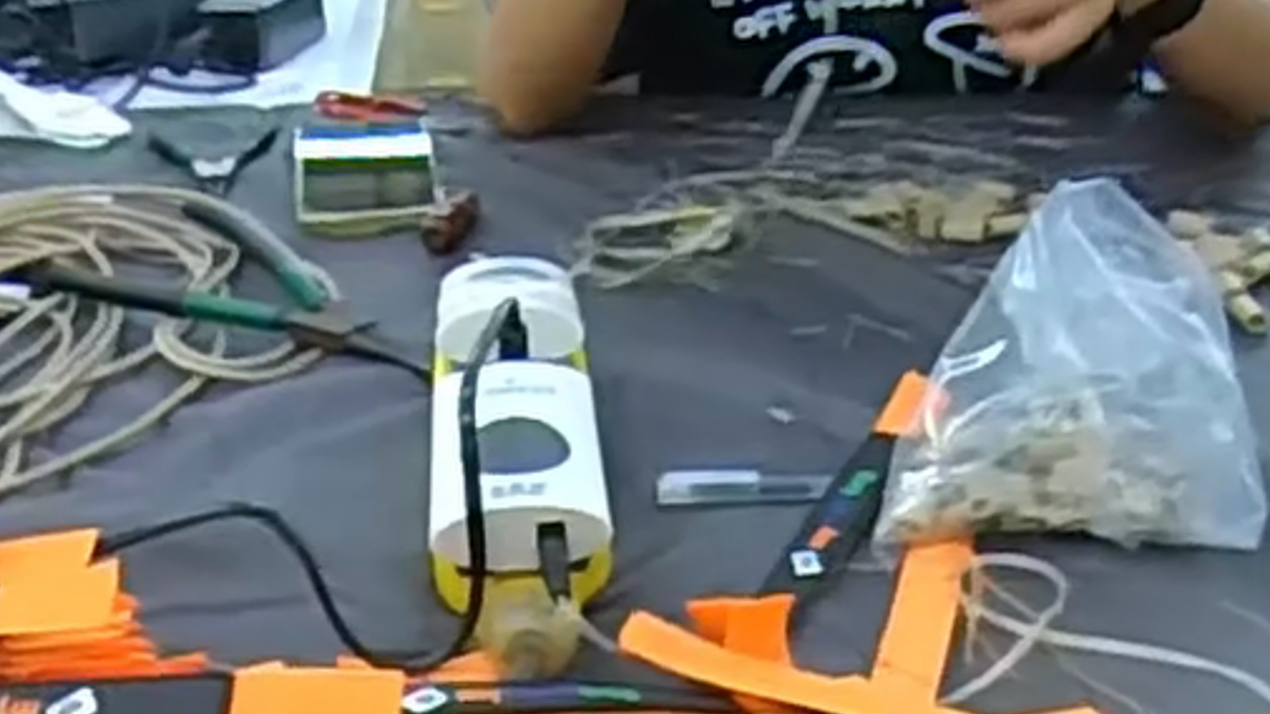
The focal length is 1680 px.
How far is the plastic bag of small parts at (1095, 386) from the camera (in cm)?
57.7
